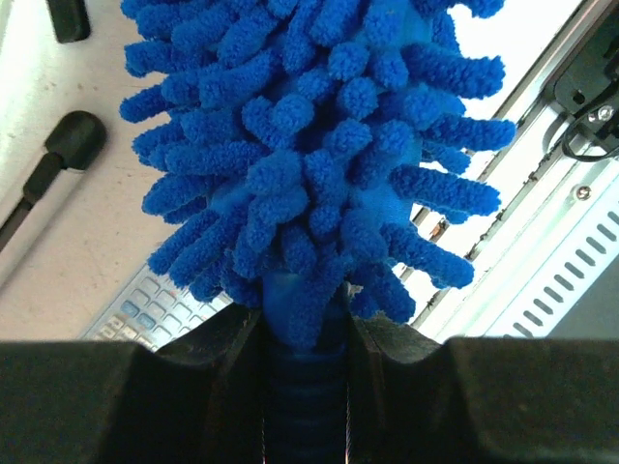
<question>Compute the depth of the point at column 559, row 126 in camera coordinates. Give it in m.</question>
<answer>About 0.250 m from the camera.</answer>
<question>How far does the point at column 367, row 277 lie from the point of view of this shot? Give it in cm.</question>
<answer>9.1 cm from the camera.</answer>
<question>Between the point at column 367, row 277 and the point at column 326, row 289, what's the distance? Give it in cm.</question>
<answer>It comes to 1.0 cm.</answer>
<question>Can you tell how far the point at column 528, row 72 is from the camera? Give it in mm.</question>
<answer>I'd say 243 mm.</answer>
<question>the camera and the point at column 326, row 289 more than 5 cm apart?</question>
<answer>Yes.</answer>
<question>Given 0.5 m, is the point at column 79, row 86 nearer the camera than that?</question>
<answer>Yes.</answer>
